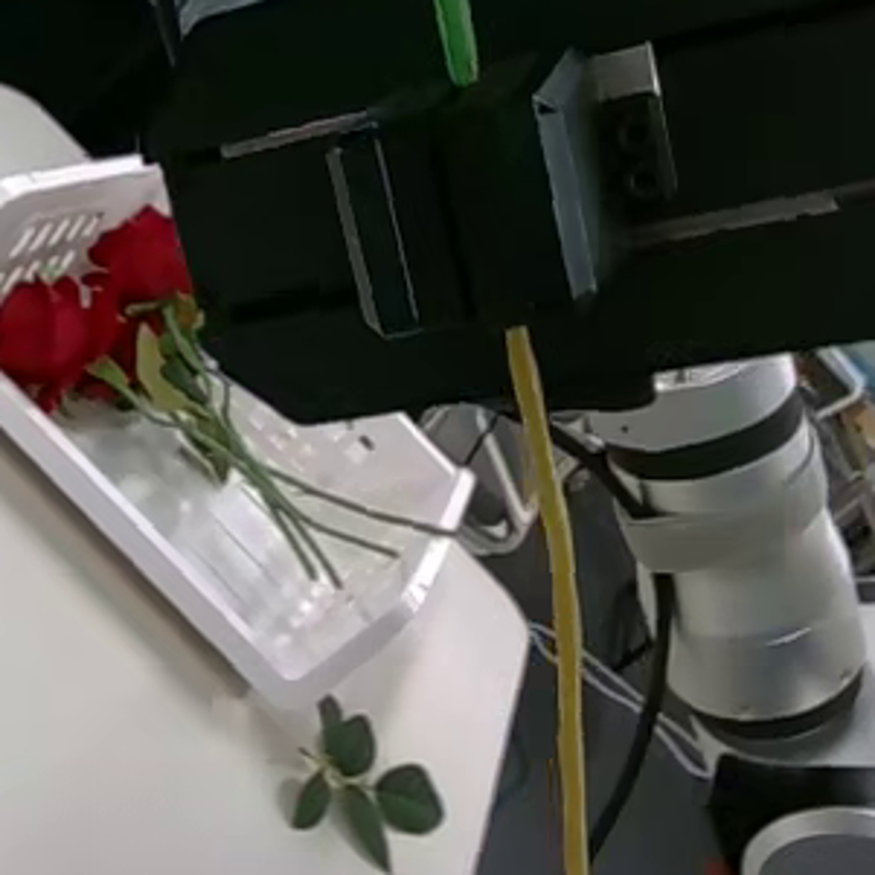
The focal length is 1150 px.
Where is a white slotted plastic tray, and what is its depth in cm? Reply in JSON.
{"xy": [265, 597], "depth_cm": 79.3}
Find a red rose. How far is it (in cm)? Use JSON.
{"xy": [146, 254], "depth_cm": 78.0}
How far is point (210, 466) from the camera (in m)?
0.855
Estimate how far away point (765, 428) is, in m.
0.354
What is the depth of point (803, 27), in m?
0.150
